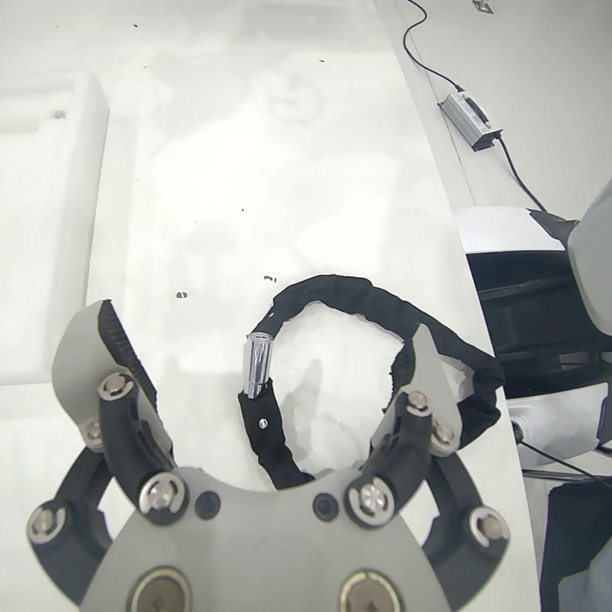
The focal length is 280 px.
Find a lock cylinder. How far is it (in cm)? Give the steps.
Pixel: (257, 363)
Edges: (251, 398), (260, 332)
Size in pixels = sqrt((260 - 251)**2 + (398 - 332)**2) = 67 px
Physical size ~ 4.9 cm
Depth = focal length * physical size / size in pixels = 280 * 4.9 / 67 = 20.5 cm
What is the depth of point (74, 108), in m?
0.25
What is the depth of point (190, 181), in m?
0.28
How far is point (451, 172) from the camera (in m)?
1.10
